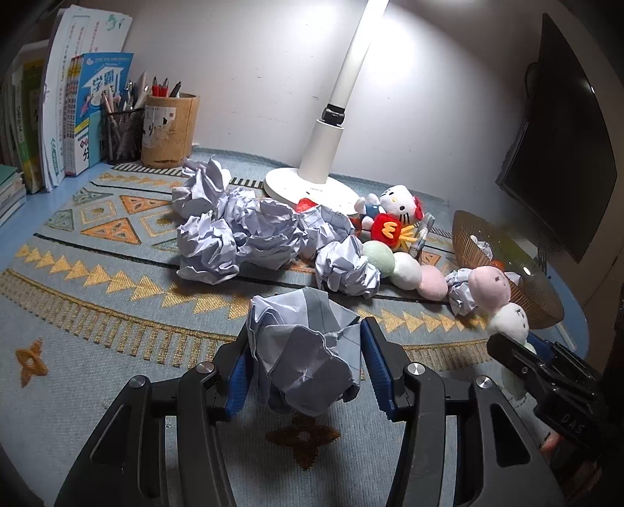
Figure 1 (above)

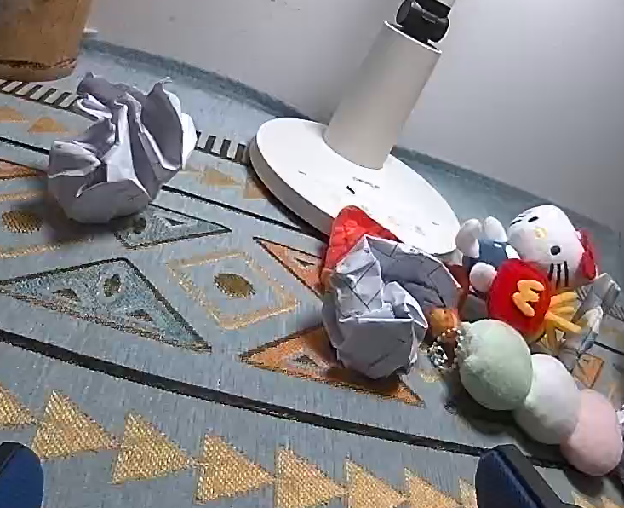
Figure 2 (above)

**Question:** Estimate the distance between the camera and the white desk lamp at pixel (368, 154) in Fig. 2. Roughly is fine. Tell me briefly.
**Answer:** Approximately 374 millimetres.

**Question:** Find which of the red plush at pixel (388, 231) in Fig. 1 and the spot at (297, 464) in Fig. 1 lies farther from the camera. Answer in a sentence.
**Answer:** My answer is the red plush at pixel (388, 231) in Fig. 1.

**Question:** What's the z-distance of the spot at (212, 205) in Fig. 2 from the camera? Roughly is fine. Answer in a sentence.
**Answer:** The spot at (212, 205) in Fig. 2 sits about 281 millimetres away.

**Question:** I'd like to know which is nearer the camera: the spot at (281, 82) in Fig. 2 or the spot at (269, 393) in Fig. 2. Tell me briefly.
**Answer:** Going with the spot at (269, 393) in Fig. 2.

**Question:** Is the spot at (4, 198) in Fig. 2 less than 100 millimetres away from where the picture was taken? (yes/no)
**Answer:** no

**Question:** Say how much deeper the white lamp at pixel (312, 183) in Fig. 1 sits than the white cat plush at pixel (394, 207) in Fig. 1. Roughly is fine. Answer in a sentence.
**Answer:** I'd say 99 millimetres.

